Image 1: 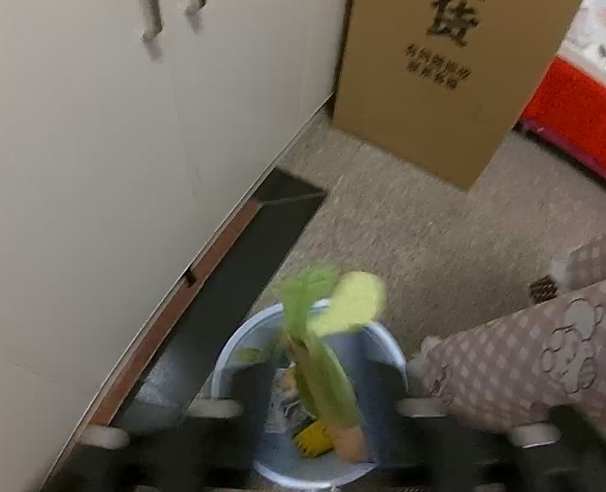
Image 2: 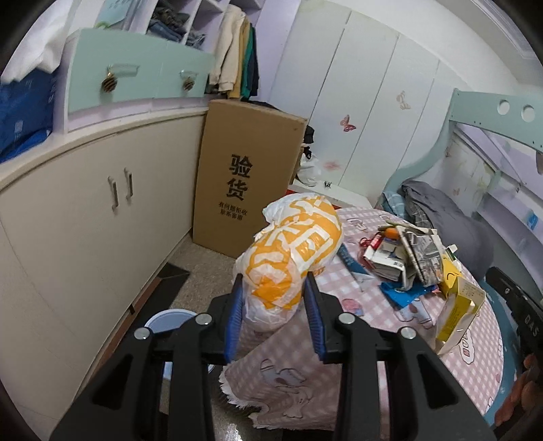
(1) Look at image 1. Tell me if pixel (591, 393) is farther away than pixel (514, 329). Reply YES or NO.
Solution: NO
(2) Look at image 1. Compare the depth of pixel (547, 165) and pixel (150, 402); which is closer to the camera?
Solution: Closer: pixel (150, 402)
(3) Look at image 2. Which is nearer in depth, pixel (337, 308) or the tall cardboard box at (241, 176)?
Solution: Pixel (337, 308), I think.
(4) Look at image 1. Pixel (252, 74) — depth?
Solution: Around 543 millimeters.
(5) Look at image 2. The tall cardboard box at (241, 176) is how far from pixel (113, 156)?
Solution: Just about 590 millimeters.
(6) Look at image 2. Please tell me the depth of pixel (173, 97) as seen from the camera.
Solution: Roughly 658 millimeters.
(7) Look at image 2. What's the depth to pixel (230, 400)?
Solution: It's about 331 millimeters away.
